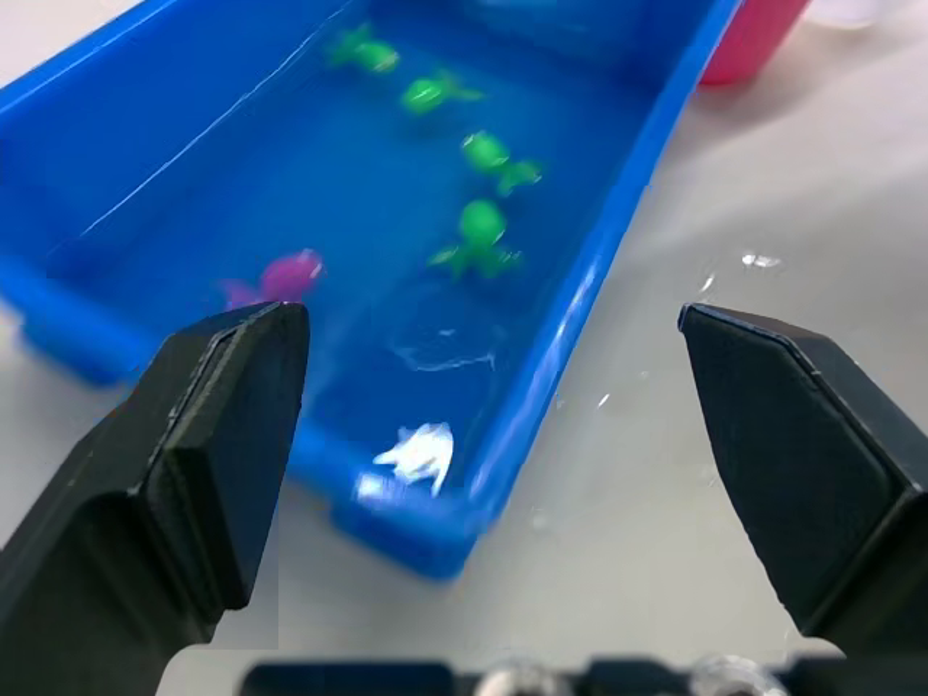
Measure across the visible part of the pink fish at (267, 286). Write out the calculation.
Actual size ≈ 3.8 cm
Opposite edges: (226, 300), (323, 268)
Size in the image = √((323 − 226)² + (300 − 268)²) = 102 px
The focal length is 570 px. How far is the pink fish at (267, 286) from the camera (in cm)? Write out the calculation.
Distance from the camera = focal length × actual size / size in the image = 570 × 3.8 / 102 = 21.2 cm
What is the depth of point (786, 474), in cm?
7.1
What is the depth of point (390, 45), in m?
0.293
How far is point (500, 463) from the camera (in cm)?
13.2
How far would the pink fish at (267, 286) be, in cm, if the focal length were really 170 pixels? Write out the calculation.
Distance from the camera = focal length × actual size / size in the image = 170 × 3.8 / 102 = 6.3 cm
